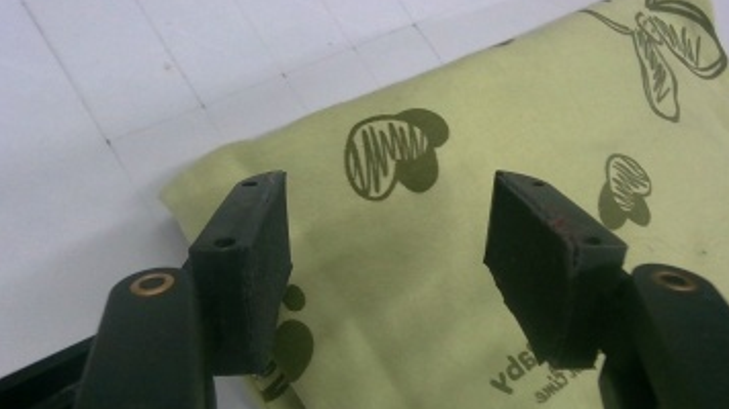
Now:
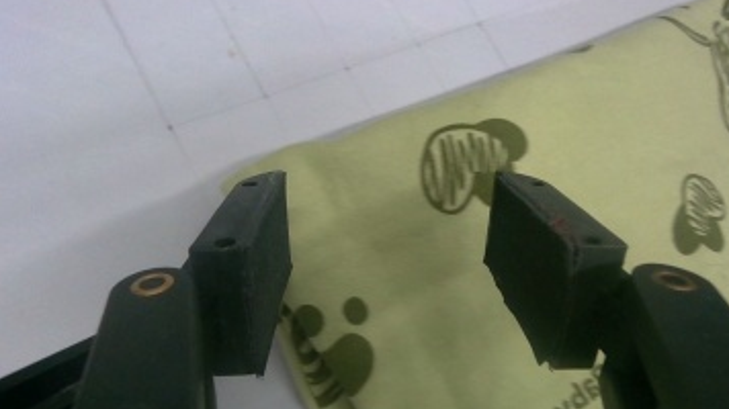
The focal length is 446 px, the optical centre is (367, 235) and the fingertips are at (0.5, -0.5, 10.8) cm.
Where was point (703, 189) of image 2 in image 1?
[627, 167]
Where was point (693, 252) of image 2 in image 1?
[619, 227]
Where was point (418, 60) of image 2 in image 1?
[354, 63]
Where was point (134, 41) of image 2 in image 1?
[68, 59]
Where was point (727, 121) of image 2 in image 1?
[653, 103]
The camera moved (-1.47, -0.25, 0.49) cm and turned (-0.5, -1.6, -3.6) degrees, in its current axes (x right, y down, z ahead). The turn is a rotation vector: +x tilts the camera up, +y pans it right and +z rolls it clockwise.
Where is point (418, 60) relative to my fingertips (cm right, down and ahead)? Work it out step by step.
Match in image 1: (354, 63)
Lens distortion: small
Without the rotation = (354, 63) rotated by (0.5, 1.6, 3.6) degrees = (377, 58)
Parallax in x = 377 - 418 = -41 px
Pixels from centre = 377 - 367 = 10 px
Depth = (focal length * move right - pixels from centre * move ahead) / parallax = (446 * (-1.47) - 10 * 0.49) / (-41) = (-655.62 - 4.9) / (-41) = -660.52 / (-41) = 16.1 cm
Right of the camera = (x - centre x) * depth / focal length = (418 - 367) * 16.1 / 446 = 1.8 cm
Down from the camera = (y - centre y) * depth / focal length = (60 - 235) * 16.1 / 446 = -6.3 cm
Offset = (right, down, depth) - fingertips = (1.8, -6.3, 16.1) - (0.5, -0.5, 10.8) = (1.3, -5.8, 5.3) cm
Would the fingertips close on that exact spot? no
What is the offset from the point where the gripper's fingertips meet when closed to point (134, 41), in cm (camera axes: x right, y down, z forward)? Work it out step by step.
Match in image 1: (68, 59)
Lens distortion: small
Without the rotation = (68, 59) rotated by (0.5, 1.6, 3.6) degrees = (96, 40)
Parallax in x = 96 - 134 = -38 px
Pixels from centre = 96 - 367 = -271 px
Depth = (focal length * move right - pixels from centre * move ahead) / parallax = (446 * (-1.47) - (-271) * 0.49) / (-38) = (-655.62 - (-132.79)) / (-38) = -522.83 / (-38) = 13.8 cm
Right of the camera = (x - centre x) * depth / focal length = (134 - 367) * 13.8 / 446 = -7.2 cm
Down from the camera = (y - centre y) * depth / focal length = (41 - 235) * 13.8 / 446 = -6.0 cm
Offset = (right, down, depth) - fingertips = (-7.2, -6.0, 13.8) - (0.5, -0.5, 10.8) = (-7.7, -5.5, 3.0) cm
Would the fingertips close on that exact spot? no
